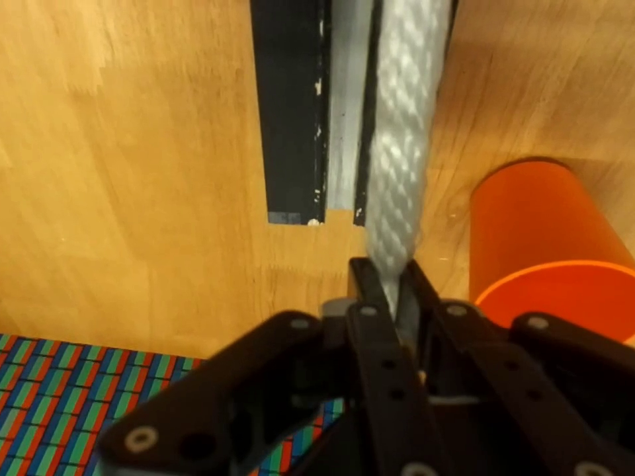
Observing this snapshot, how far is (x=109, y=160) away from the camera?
0.29 metres

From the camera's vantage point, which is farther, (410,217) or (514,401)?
(410,217)

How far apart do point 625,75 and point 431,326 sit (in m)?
0.18

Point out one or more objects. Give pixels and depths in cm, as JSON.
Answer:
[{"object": "black rail", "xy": [292, 133], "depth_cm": 19.8}, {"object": "orange cup", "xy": [534, 225], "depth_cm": 22.3}]

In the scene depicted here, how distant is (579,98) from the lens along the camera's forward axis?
240 millimetres

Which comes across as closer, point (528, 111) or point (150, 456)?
point (150, 456)

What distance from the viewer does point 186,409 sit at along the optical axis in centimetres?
8.9

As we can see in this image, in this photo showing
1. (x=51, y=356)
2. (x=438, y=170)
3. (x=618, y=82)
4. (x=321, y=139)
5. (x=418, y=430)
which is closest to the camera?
(x=418, y=430)

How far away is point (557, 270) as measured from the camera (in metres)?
0.26

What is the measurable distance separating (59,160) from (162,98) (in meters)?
0.09

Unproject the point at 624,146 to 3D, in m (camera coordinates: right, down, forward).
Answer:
(0.158, -0.047, 0.257)

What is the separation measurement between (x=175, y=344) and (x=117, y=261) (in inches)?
4.56

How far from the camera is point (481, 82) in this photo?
0.781 ft

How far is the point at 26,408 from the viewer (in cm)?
72.1

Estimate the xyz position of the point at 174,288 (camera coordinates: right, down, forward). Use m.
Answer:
(-0.115, 0.041, 0.385)

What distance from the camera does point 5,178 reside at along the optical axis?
1.030 feet

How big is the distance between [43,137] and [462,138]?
243 millimetres

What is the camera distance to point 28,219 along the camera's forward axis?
1.118 ft
